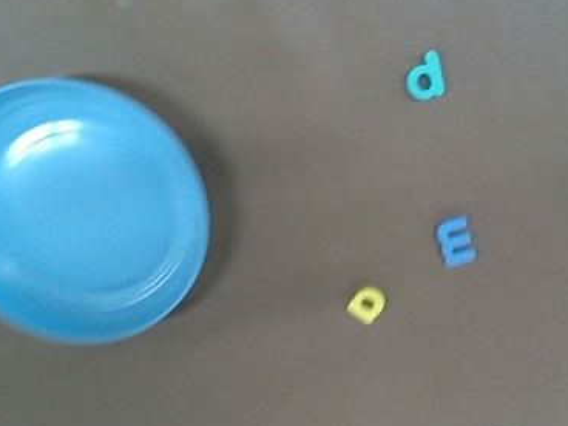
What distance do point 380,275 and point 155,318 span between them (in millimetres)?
176

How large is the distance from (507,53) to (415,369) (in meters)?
0.262

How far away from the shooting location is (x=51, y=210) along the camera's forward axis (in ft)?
1.556

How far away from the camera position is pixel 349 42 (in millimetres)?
421

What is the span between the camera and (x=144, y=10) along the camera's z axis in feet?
1.411

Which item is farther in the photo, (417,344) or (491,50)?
(417,344)

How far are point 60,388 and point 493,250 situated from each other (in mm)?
376

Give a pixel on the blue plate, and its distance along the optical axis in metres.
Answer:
(71, 206), 0.472 metres

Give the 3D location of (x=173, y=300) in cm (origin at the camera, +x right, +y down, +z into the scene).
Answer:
(-8.2, 6.6, 46.6)

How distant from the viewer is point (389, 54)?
420 mm

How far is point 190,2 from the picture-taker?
42.5 cm

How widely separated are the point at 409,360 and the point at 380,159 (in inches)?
6.76

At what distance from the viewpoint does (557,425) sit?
0.492m

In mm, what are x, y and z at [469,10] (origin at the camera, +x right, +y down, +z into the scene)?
(130, -142, 405)

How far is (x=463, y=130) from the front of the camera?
1.409ft

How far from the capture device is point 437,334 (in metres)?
0.478

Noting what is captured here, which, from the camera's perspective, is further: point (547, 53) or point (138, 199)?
point (138, 199)

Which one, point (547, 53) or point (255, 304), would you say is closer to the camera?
point (547, 53)
